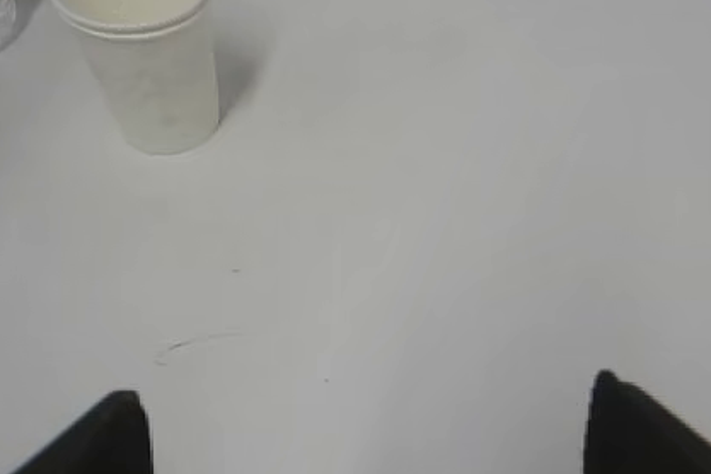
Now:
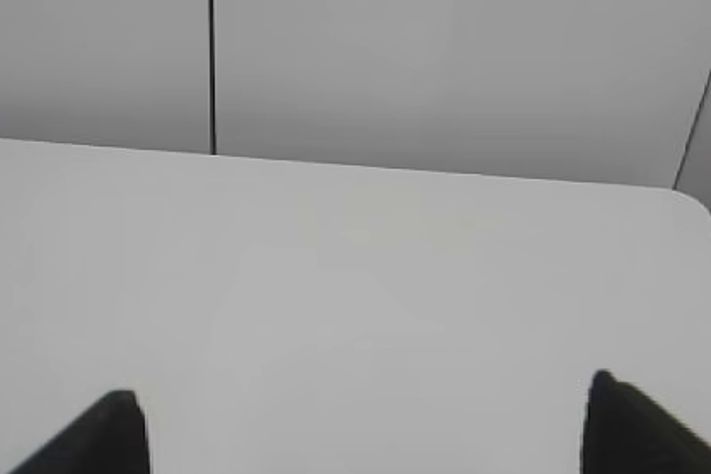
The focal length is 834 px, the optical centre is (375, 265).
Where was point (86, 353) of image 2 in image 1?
[377, 6]
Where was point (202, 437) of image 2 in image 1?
[473, 79]
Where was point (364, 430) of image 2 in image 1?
[611, 84]
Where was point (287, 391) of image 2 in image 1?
[545, 48]
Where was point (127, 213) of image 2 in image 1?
out of view
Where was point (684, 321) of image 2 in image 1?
out of view
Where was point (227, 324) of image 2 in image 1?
out of view
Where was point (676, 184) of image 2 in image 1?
out of view
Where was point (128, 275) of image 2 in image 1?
out of view
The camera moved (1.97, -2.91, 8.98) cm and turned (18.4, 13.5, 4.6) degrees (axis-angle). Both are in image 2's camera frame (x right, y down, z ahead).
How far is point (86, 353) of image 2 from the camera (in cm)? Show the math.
Match in image 1: (377, 6)
Lens distortion: small
With the camera's turn undone = (377, 6) rotated by (-18.4, -13.5, -4.6) degrees = (170, 288)
Parallax in x = 170 − 86 = 84 px
Pixels from centre = 170 − 375 = -205 px
Depth = (focal length × move right − pixels from centre × move ahead) / parallax = (834 × 1.97 − (-205) × 8.98) / 84 = (1642.98 − (-1840.9)) / 84 = 3483.88 / 84 = 41.5 cm
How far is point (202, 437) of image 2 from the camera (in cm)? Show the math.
Match in image 1: (473, 79)
Lens distortion: small
With the camera's turn undone = (473, 79) rotated by (-18.4, -13.5, -4.6) degrees = (270, 352)
Parallax in y = 352 − 437 = -85 px
Pixels from centre = 352 − 265 = 87 px
Depth = (focal length × move down − pixels from centre × move ahead) / parallax = (834 × (-2.91) − 87 × 8.98) / (-85) = (-2426.94 − 781.26) / (-85) = -3208.2 / (-85) = 37.7 cm
